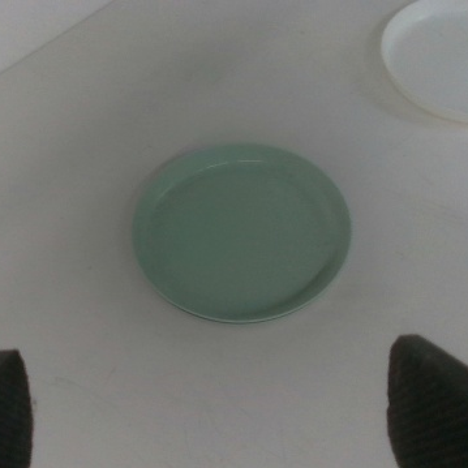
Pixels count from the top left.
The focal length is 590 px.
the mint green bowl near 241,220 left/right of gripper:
right
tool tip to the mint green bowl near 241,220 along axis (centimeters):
41
